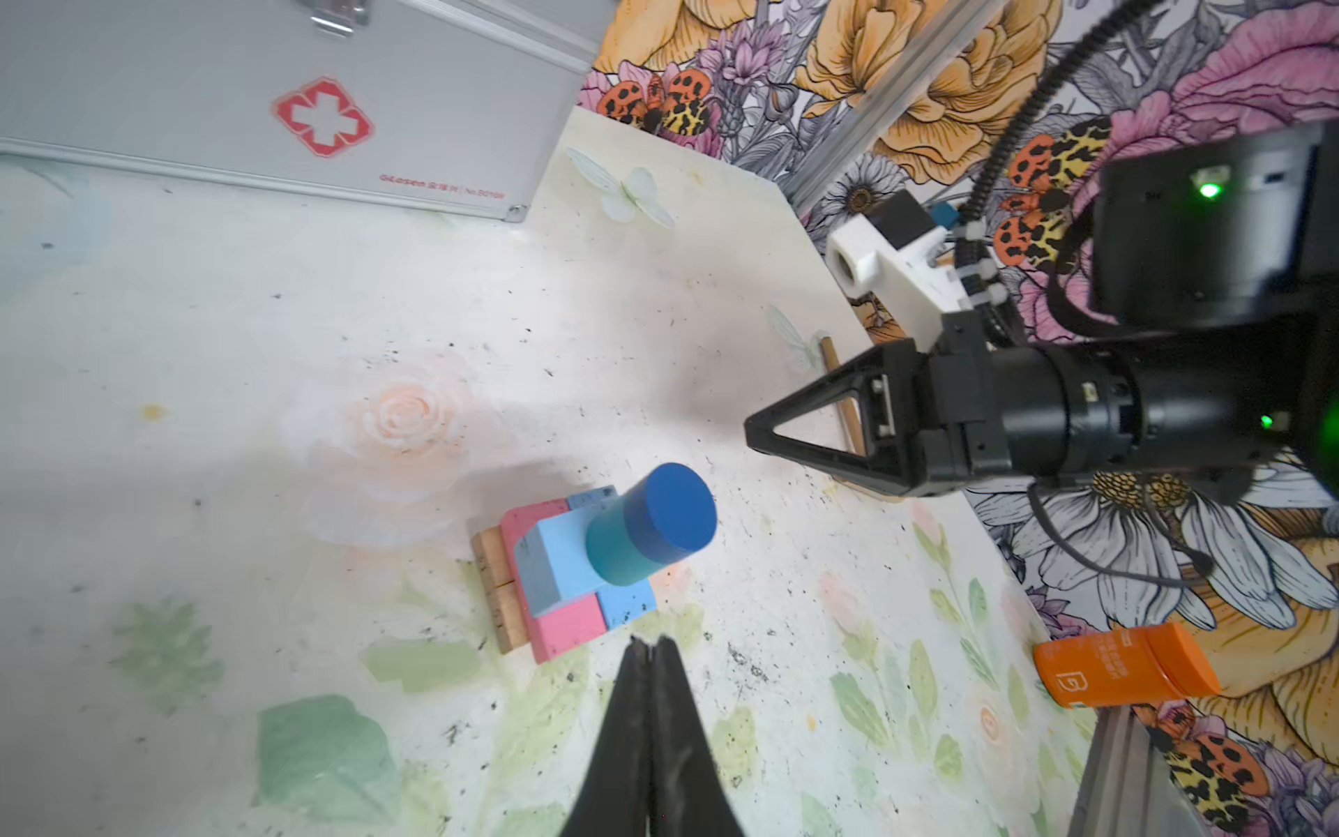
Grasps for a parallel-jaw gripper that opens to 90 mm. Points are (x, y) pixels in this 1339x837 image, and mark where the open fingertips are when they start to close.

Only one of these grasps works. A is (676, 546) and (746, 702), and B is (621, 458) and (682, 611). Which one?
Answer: B

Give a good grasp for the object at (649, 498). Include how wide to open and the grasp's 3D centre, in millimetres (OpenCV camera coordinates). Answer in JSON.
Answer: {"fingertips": [[606, 465], [660, 619]], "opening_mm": 57, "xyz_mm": [-8, 48, 179]}

